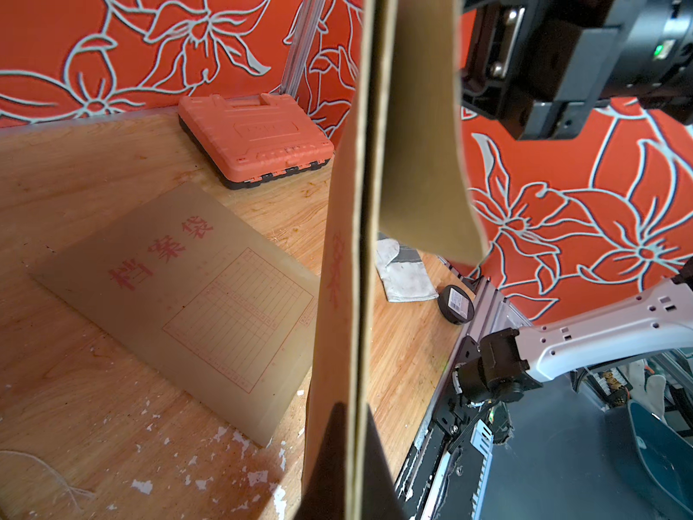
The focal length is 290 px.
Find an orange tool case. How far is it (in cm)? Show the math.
Location: (260, 139)
Edges: (198, 143), (325, 135)
Span in the image = √((325 - 198)² + (143 - 135)²) = 127 px
Actual span ≈ 27.2 cm
Depth = focal length · actual span / span in the image = 290 · 27.2 / 127 = 62.1 cm
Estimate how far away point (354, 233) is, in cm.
7.4
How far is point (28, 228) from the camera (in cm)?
36.4
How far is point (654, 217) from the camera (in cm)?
53.3
